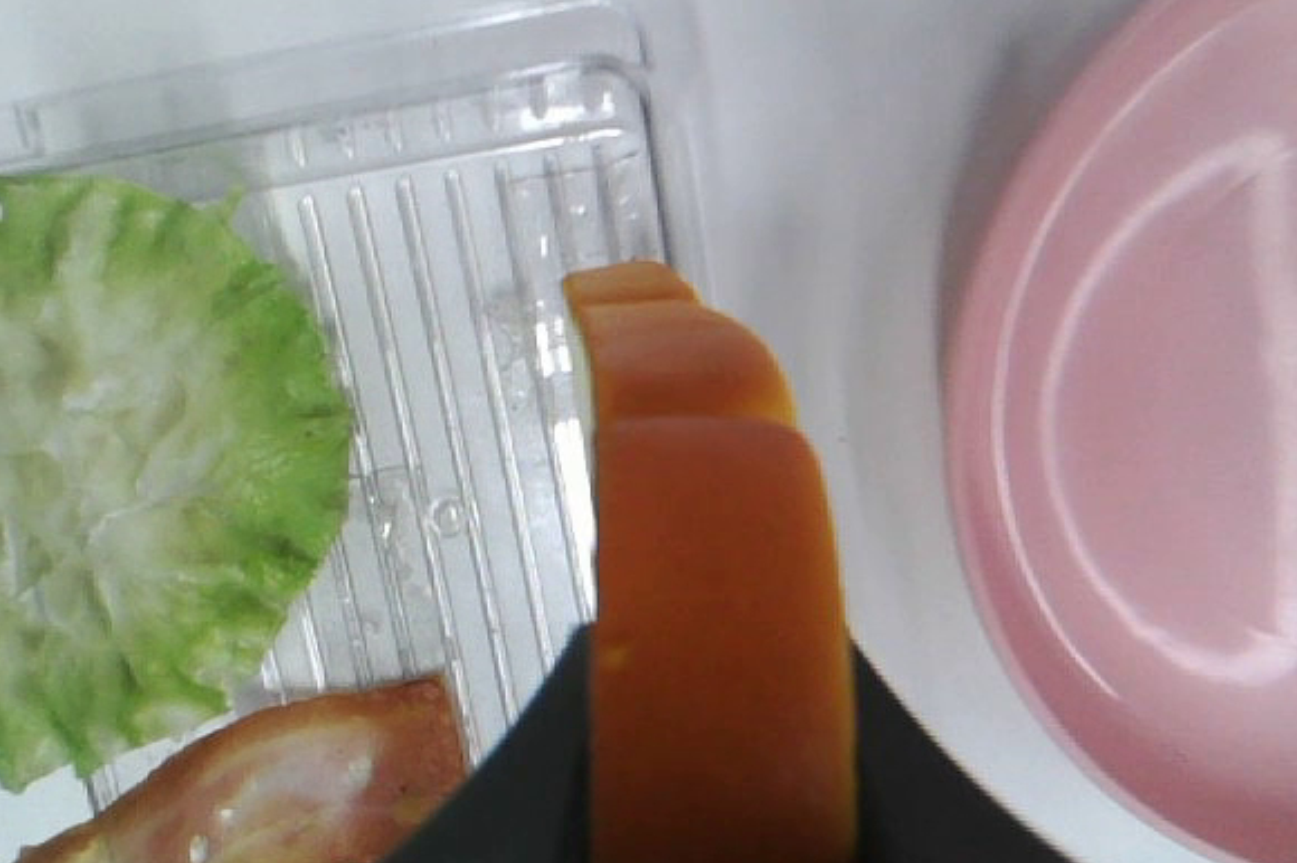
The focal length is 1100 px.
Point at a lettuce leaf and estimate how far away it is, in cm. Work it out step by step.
Pixel: (173, 425)
Opposite edges: (171, 200), (171, 732)
Apparent size = 732 - 200 = 532 px
Real size ≈ 10.9 cm
Distance from the camera = focal length · real size / apparent size = 1100 · 10.9 / 532 = 22.5 cm
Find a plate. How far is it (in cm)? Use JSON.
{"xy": [1186, 358], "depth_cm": 24.1}
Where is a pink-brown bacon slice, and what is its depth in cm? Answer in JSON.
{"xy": [311, 785], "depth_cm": 26.3}
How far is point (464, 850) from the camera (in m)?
0.076
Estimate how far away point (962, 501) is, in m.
0.228
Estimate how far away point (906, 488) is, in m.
0.255
